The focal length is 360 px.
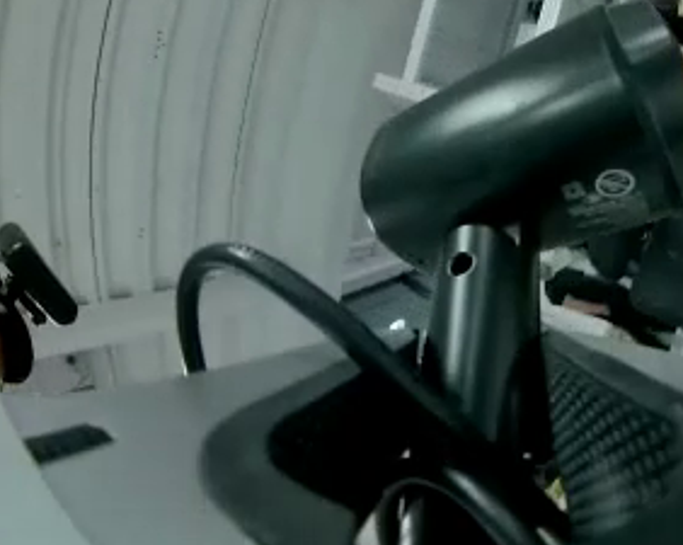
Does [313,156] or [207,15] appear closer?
[207,15]

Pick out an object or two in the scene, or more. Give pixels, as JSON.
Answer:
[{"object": "dryer", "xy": [538, 134]}]

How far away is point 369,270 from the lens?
653.3 cm

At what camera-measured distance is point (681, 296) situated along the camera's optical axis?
0.888 metres

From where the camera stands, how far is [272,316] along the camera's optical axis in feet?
9.045

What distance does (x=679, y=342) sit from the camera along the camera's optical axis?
2.248 m

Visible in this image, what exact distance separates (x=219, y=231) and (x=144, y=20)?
3.744 feet

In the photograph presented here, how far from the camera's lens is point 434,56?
1.039 meters

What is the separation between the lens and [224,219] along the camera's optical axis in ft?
6.983

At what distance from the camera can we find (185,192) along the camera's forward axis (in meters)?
1.909

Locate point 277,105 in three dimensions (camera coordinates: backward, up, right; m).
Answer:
(-1.923, 0.880, -0.393)

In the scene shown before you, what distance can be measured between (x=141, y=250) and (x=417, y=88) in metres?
1.625

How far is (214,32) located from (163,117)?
0.456 m

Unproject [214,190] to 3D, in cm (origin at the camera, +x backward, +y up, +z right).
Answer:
(-200.3, 40.8, -69.3)

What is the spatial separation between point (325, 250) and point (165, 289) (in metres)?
0.943

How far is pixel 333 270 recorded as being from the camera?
2.519m

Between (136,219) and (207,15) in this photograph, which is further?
(136,219)

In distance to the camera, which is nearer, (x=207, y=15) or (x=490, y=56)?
(x=490, y=56)
